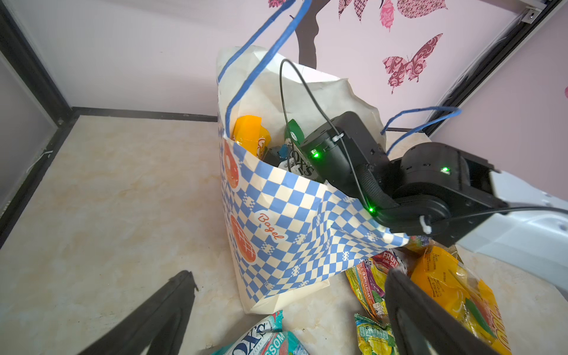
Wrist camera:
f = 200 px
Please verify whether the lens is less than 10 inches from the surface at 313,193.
Yes

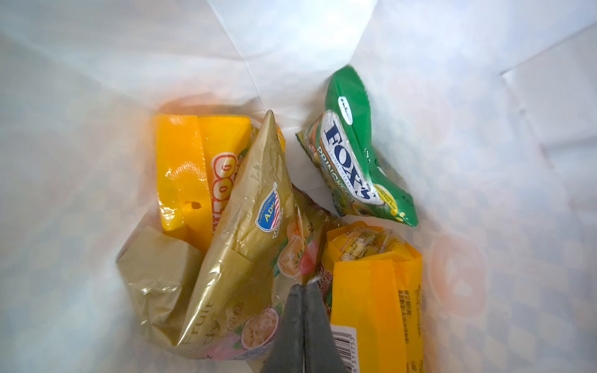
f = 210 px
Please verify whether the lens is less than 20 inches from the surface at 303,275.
Yes

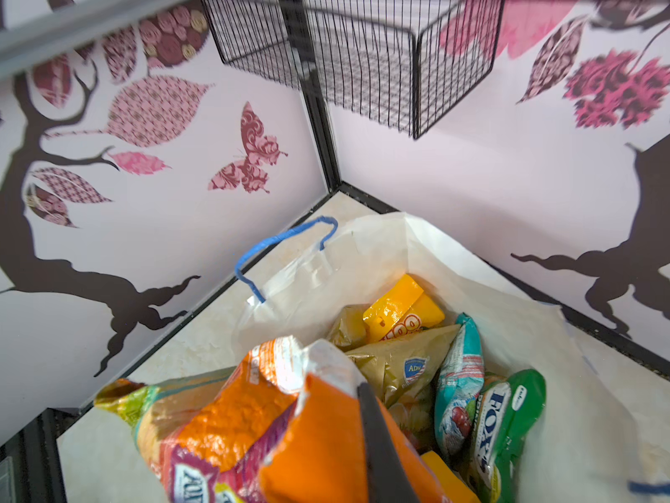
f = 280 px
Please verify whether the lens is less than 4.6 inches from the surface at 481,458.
No

